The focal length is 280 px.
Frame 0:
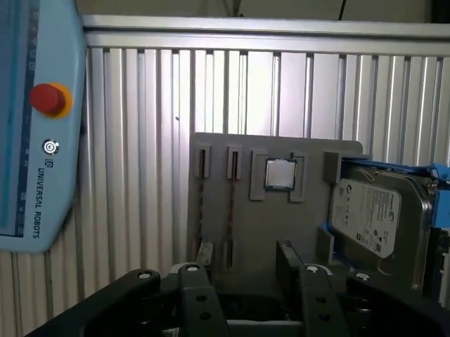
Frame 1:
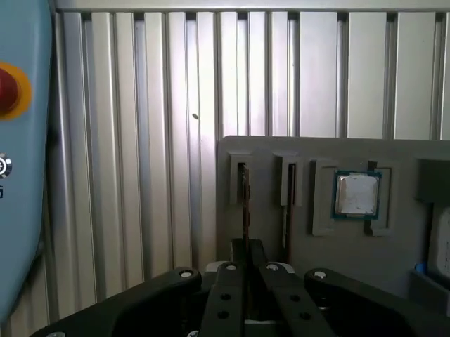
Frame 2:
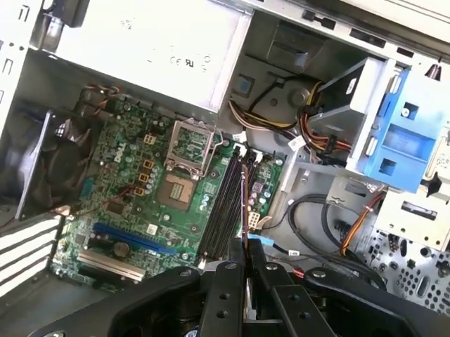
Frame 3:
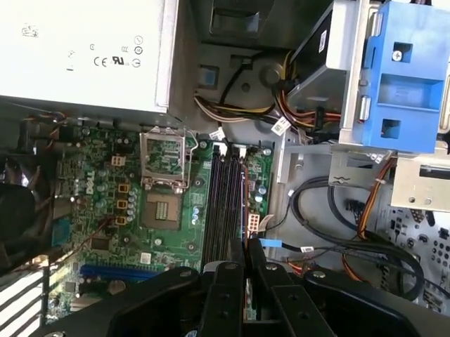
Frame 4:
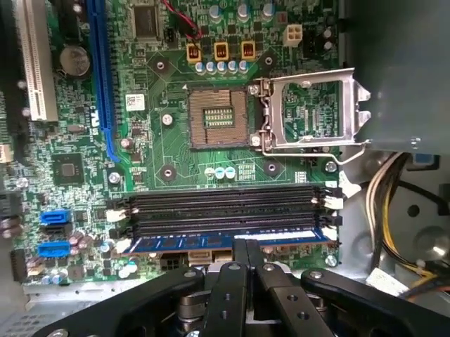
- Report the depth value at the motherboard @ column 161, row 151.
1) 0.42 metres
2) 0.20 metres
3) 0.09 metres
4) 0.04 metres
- 2
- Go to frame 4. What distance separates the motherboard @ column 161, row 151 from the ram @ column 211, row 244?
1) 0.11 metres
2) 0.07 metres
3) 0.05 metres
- 2
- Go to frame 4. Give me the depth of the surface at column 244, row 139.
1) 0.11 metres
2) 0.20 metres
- 2
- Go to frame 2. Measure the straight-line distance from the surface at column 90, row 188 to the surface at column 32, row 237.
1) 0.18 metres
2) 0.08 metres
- 2
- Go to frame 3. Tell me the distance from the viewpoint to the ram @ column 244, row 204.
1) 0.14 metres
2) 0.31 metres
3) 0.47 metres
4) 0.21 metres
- 2
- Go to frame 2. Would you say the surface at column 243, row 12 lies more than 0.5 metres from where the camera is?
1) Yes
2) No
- 2
